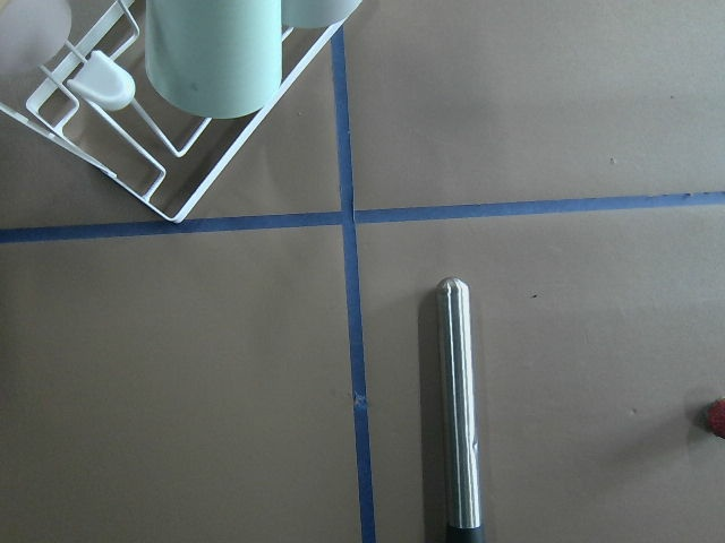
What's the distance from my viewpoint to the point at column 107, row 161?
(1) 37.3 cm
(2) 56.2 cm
1

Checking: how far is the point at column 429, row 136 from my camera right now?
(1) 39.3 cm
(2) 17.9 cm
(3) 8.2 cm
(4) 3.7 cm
1

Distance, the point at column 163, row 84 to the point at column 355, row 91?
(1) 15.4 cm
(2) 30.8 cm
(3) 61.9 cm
1

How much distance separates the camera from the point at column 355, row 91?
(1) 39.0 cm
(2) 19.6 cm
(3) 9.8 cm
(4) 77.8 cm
1

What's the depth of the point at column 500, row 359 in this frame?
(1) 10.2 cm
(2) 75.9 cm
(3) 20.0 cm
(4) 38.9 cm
4

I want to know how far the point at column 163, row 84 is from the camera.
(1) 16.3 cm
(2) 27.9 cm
2

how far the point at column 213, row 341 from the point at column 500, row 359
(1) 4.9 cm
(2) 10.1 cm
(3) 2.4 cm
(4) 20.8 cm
4

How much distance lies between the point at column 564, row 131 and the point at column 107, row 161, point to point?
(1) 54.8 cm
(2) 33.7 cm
2

